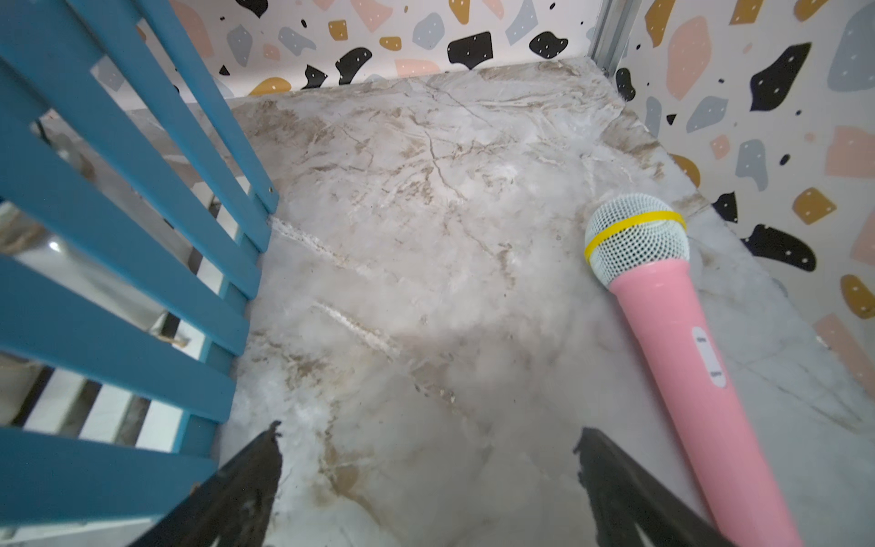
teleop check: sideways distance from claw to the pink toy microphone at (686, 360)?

0.118 m right.

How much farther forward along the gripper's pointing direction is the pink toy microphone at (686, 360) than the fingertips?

Roughly 0.048 m.

